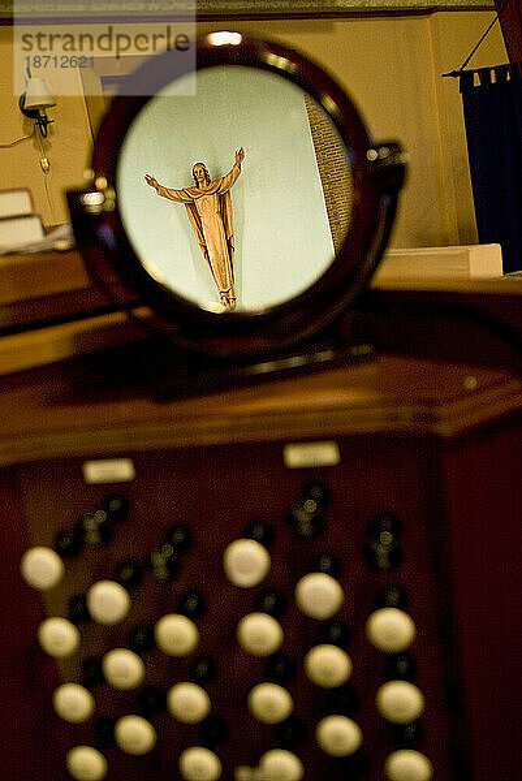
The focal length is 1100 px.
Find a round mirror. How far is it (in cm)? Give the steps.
Position in the image: (236, 198)
Opposite edges: (113, 104), (358, 289)
Size in the image = √((358 - 113)² + (289 - 104)²) = 307 px
Real size ≈ 27.1 cm
Distance = focal length × real size / size in the image = 1100 × 27.1 / 307 = 97.1 cm
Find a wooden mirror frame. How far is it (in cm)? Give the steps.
Position in the image: (288, 313)
Opposite edges: (74, 227), (397, 195)
Size in the image = √((397 - 74)² + (227 - 195)²) = 325 px
Real size ≈ 27.9 cm
Distance = focal length × real size / size in the image = 1100 × 27.9 / 325 = 94.4 cm
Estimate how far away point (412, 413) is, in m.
0.87
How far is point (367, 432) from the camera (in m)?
0.89
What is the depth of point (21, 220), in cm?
109.9
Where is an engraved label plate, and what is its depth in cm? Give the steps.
Position in the image: (311, 454)
Opposite edges: (283, 456), (339, 452)
Size in the image = √((339 - 283)² + (456 - 452)²) = 56 px
Real size ≈ 4.6 cm
Distance = focal length × real size / size in the image = 1100 × 4.6 / 56 = 90.4 cm
